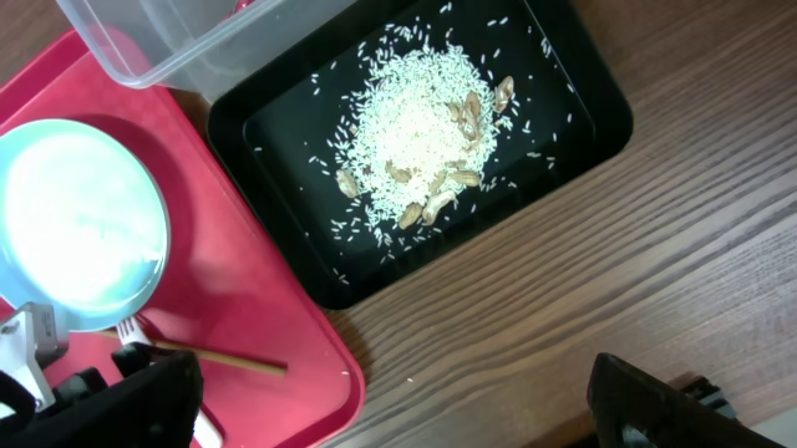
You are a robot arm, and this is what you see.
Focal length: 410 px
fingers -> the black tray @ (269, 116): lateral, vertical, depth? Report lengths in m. 0.106 m to the left, 0.013 m up, 0.270 m forward
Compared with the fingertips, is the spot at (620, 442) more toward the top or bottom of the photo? Bottom
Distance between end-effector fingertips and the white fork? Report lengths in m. 0.366 m
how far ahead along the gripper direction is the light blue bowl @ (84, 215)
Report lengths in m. 0.254 m
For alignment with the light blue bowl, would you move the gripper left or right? Left
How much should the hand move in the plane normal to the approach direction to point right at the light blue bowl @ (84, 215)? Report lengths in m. 0.280 m to the left, 0.072 m down
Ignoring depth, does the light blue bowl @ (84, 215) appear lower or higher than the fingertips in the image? Higher
